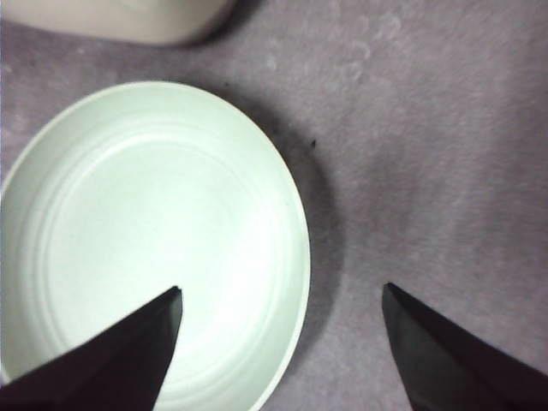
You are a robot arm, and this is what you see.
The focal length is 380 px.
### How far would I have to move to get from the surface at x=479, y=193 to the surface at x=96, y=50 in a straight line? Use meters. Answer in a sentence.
A straight line from the surface at x=479, y=193 to the surface at x=96, y=50 would be 0.254 meters long.

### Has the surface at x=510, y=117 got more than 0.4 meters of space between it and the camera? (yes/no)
no

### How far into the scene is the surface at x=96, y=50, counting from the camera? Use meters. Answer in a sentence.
The scene depth at the surface at x=96, y=50 is 0.263 meters.

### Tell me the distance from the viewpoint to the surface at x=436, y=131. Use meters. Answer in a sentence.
The surface at x=436, y=131 appears at a camera distance of 0.198 meters.

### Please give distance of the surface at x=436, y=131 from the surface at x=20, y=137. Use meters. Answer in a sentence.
The 3D distance between the surface at x=436, y=131 and the surface at x=20, y=137 comes to 0.271 meters.

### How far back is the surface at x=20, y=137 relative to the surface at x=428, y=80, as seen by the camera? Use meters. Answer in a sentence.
The front-to-back separation from the surface at x=428, y=80 back to the surface at x=20, y=137 is 0.069 meters.

